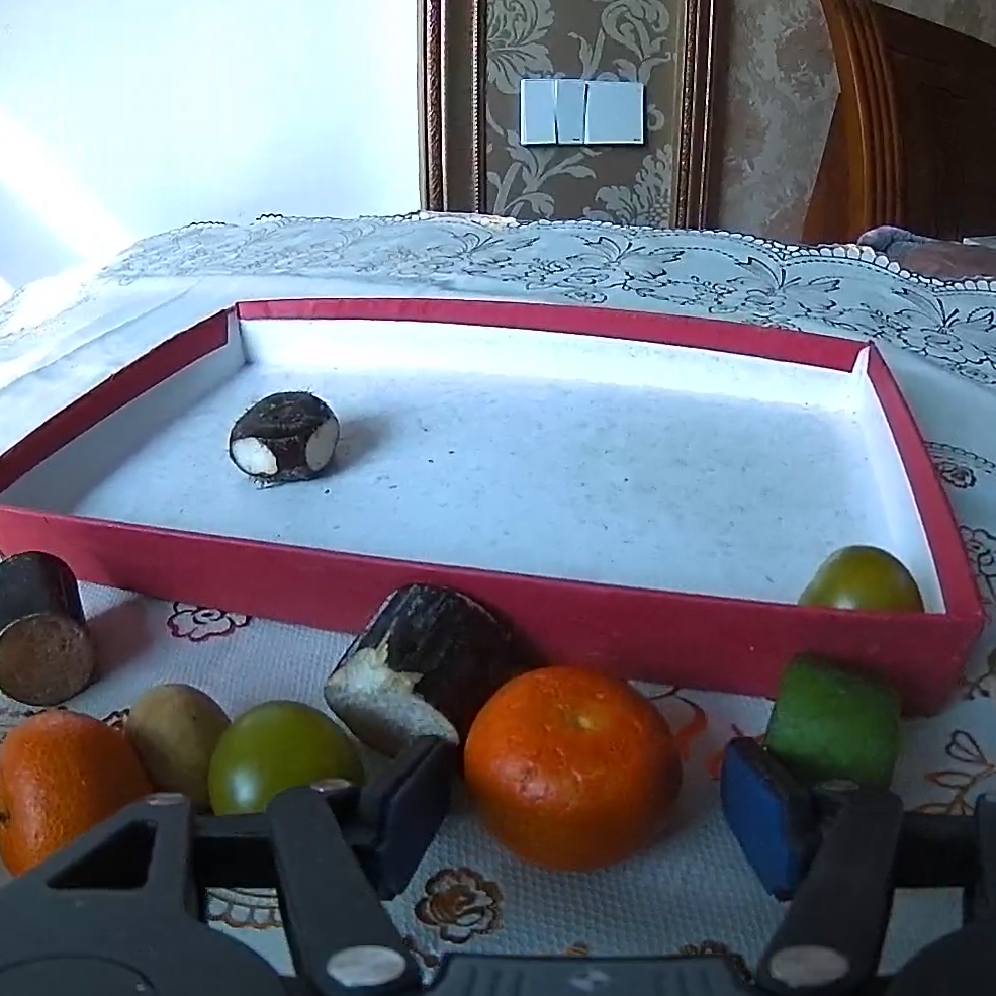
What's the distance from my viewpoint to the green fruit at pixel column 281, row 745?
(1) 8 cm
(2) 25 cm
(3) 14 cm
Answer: 3
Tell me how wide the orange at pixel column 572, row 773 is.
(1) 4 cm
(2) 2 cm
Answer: 1
